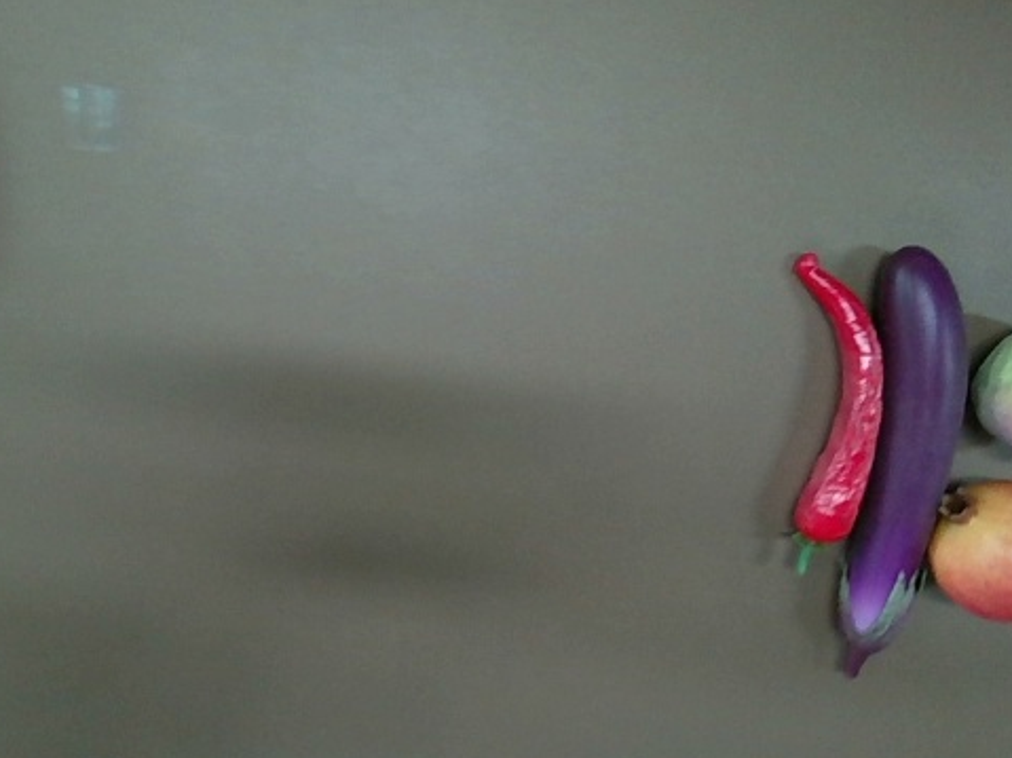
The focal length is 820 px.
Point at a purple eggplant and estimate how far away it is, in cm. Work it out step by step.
Location: (922, 326)
Endpoints: (884, 646), (932, 254)
Size in pixels = sqrt((932 - 884)^2 + (646 - 254)^2) = 395 px
Physical size ≈ 22.4 cm
Distance from the camera = focal length * physical size / size in pixels = 820 * 22.4 / 395 = 46.5 cm
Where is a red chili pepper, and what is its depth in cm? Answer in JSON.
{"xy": [831, 495], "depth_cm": 45.7}
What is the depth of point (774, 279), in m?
0.441
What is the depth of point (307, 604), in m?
0.471
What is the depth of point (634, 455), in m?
0.462
